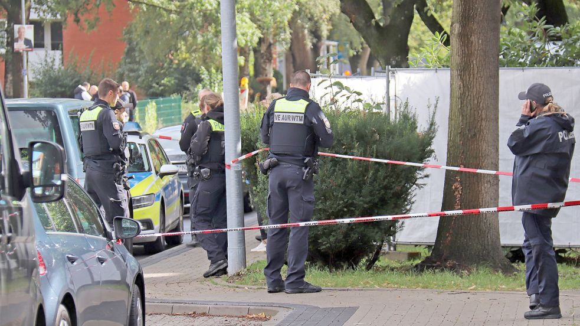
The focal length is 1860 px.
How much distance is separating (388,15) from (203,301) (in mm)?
23599

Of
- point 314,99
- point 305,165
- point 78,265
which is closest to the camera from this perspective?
point 78,265

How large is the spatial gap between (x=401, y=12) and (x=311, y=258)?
56.6 feet

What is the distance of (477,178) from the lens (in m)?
18.5

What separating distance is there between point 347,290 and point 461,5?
317 centimetres

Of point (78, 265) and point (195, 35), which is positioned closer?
point (78, 265)

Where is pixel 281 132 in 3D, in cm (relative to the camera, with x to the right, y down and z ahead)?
(-7, -27, 1658)

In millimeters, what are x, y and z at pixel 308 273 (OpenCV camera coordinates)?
(185, 1113, 18797)

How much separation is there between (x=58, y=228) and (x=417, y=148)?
8.74 m

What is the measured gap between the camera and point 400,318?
14.3 m

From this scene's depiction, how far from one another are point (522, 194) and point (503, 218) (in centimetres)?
754

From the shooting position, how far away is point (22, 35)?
191ft

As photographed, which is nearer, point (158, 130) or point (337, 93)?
point (337, 93)

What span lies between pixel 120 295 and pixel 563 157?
157 inches

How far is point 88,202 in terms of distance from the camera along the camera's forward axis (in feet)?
39.0

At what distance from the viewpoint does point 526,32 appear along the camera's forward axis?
2419 cm

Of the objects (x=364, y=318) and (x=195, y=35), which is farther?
(x=195, y=35)

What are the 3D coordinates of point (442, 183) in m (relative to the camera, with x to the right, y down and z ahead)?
(1.76, 0.23, 21.41)

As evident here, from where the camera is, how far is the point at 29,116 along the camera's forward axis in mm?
20359

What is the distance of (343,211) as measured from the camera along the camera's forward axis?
18078 mm

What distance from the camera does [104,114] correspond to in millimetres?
18531

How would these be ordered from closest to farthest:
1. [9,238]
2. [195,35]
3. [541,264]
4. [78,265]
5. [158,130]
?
[9,238]
[78,265]
[541,264]
[158,130]
[195,35]

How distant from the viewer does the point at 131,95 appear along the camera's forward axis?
49.9 metres
